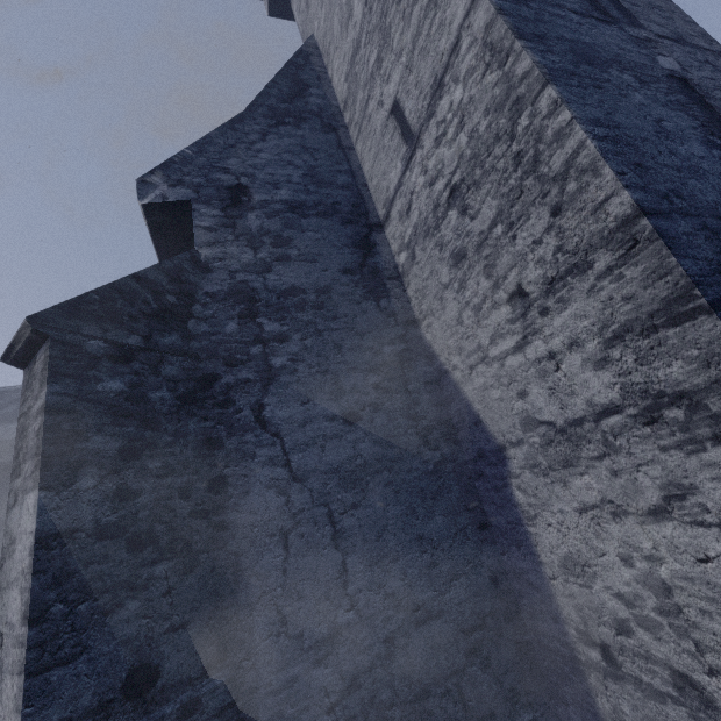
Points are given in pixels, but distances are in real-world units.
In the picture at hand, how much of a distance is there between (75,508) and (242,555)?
4.07 ft

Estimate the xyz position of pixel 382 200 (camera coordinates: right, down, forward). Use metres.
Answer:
(0.29, -2.16, 4.99)

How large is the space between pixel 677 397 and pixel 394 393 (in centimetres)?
242

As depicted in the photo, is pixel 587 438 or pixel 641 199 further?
pixel 587 438

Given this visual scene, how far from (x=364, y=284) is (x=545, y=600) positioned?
3565 millimetres

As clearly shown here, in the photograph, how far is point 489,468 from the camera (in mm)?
3522

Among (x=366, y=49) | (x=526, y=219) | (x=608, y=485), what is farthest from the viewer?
(x=366, y=49)

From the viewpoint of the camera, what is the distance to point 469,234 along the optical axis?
3.38 m

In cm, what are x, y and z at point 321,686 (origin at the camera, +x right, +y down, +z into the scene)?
(-29, 241, 278)

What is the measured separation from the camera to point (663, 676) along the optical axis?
222 centimetres

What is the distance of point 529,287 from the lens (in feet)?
9.19

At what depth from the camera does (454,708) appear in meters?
2.91

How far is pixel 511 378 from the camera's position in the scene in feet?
10.2

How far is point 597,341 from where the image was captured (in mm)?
2346

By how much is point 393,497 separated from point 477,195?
282cm

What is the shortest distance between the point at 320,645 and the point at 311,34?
30.9 feet

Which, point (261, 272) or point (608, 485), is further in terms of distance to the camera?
point (261, 272)

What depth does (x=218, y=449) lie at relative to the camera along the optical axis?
3.30 meters

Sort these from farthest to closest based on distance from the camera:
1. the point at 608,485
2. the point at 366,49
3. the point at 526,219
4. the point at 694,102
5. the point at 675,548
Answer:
1. the point at 366,49
2. the point at 694,102
3. the point at 526,219
4. the point at 608,485
5. the point at 675,548

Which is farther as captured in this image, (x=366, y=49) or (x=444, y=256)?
(x=366, y=49)

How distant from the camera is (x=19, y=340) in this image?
271 centimetres

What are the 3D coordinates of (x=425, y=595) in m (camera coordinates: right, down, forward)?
(0.55, 2.01, 3.21)

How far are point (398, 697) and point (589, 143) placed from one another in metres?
4.07
